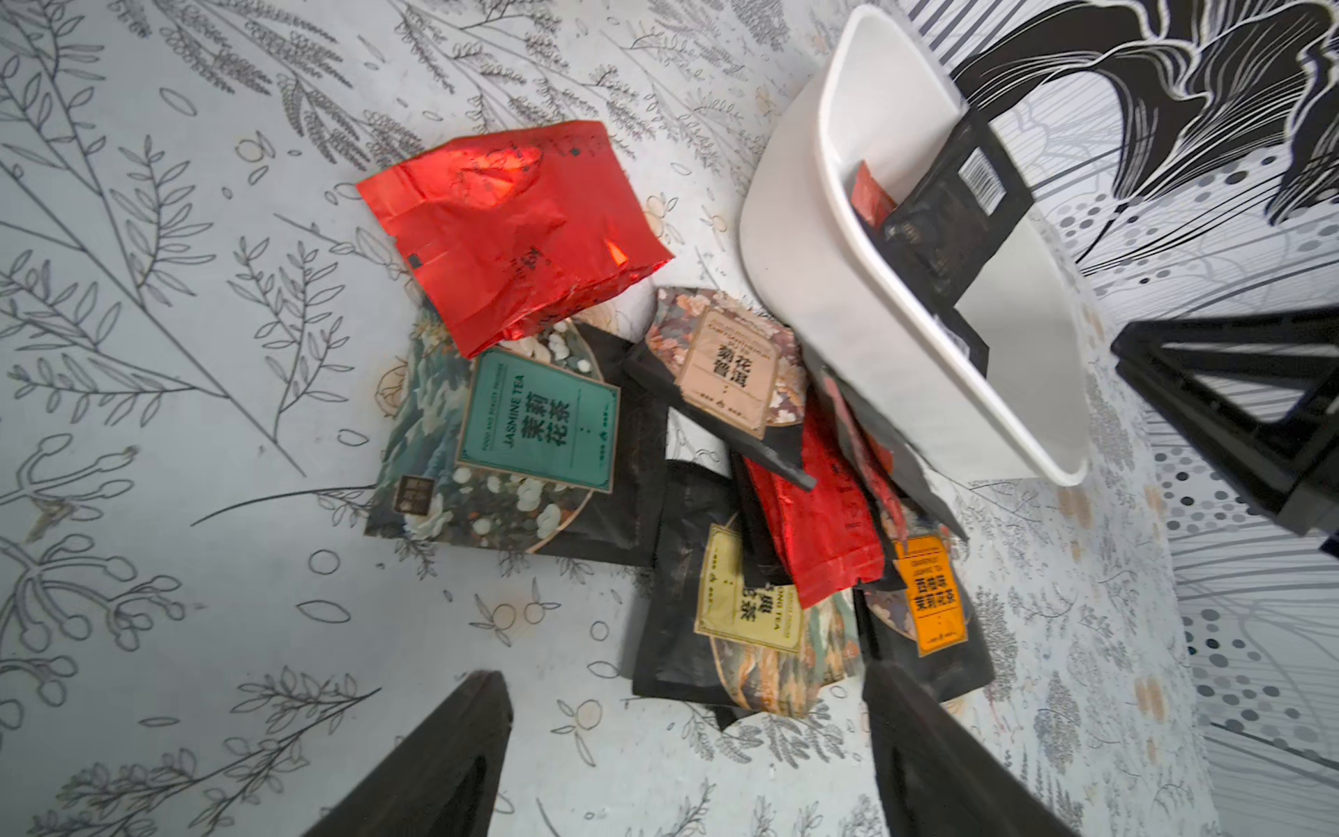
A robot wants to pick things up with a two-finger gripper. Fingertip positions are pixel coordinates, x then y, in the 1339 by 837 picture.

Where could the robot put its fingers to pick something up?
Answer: [[478, 131], [603, 340]]

